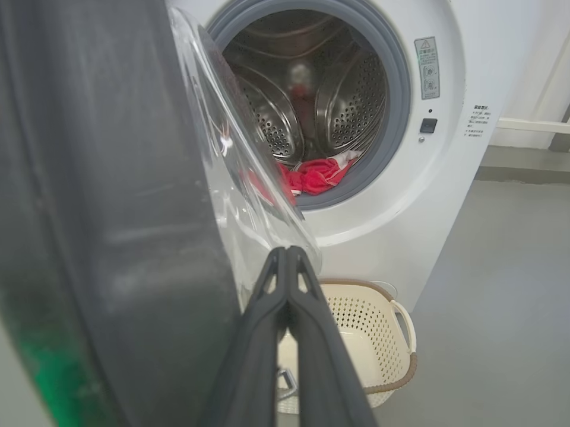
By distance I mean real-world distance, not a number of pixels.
Next, the distance between pixel (425, 238) and pixel (455, 158). Tell me briefly. The estimated distance from pixel (455, 158) to pixel (425, 238) is 16.2 centimeters.
Ranking pixel (561, 142) and pixel (556, 73) by distance from the camera, which comes out farther? Use a full sentence. Between pixel (561, 142) and pixel (556, 73), the one lying at greater depth is pixel (561, 142).
Calculate the distance from pixel (305, 73) to pixel (474, 268). Tell me briefly. The straight-line distance between pixel (305, 73) and pixel (474, 268) is 69.1 centimeters.
I need the actual distance from pixel (567, 56) to pixel (556, 73), not the on-screen one. Use a full sentence. Measured point to point, pixel (567, 56) and pixel (556, 73) are 7.9 centimeters apart.
How far back from the lens is pixel (567, 56)? Use a full sentence. In this image, the depth of pixel (567, 56) is roughly 104.5 centimeters.
